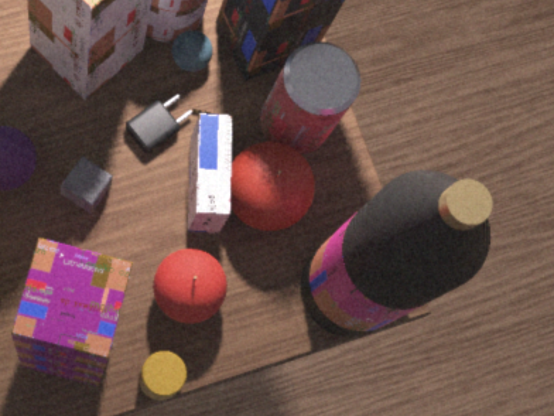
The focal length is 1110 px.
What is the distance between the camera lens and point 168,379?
92.4 centimetres

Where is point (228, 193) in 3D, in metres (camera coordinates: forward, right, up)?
(0.943, -0.042, 0.013)

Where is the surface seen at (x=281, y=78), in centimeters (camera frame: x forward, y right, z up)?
(93.3, 0.4, 10.9)

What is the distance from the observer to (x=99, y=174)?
96.4 cm

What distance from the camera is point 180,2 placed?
0.95 metres

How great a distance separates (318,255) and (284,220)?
4.4cm

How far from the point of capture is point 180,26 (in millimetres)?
1006

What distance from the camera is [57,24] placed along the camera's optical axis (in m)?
0.91

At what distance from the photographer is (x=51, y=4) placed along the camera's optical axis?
88.1 centimetres

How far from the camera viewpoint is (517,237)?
2087 millimetres

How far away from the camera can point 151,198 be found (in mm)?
1001

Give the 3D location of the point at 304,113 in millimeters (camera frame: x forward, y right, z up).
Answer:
(930, 23, 79)

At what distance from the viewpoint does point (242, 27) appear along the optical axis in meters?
0.99
